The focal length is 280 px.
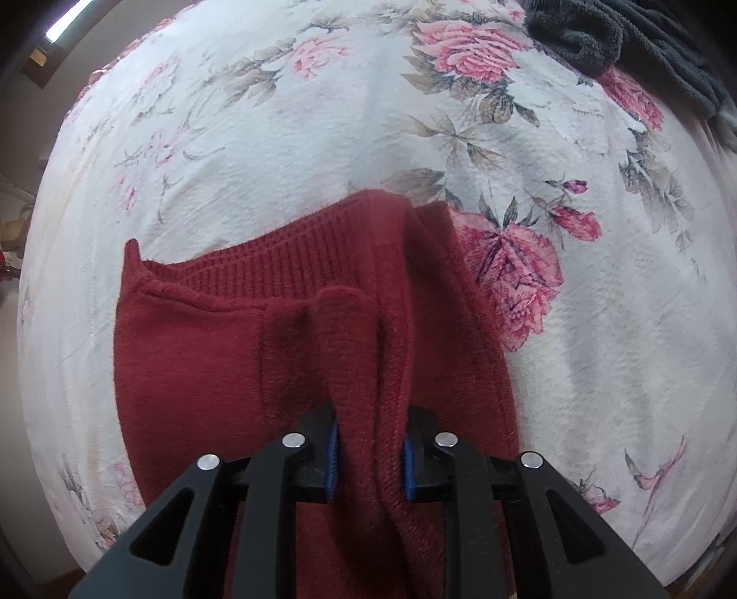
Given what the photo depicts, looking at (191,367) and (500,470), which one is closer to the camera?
(500,470)

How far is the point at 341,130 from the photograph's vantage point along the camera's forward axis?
0.637ft

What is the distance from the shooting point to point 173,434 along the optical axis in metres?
0.121

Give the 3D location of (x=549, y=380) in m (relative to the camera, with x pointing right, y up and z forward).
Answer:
(0.109, -0.040, 0.143)

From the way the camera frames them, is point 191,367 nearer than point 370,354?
No

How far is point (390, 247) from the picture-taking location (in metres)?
0.135

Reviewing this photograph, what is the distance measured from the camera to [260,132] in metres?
0.213

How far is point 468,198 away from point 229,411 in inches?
7.44

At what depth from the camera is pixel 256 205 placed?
0.200m

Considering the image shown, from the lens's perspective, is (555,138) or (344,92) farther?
(344,92)

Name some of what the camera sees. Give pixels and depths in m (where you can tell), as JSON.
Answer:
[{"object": "dark grey fleecy cloth", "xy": [636, 40]}, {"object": "floral bedspread", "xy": [622, 323]}, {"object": "red garment", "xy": [194, 370], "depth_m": 0.133}]

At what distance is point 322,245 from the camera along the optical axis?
0.527 feet

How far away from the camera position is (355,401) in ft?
0.298

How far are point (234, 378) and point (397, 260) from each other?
102 mm

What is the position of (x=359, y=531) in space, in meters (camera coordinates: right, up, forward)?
(-0.003, -0.080, 0.082)

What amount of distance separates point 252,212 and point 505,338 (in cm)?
20.1

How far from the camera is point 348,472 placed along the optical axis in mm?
82

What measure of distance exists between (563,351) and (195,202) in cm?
31.6
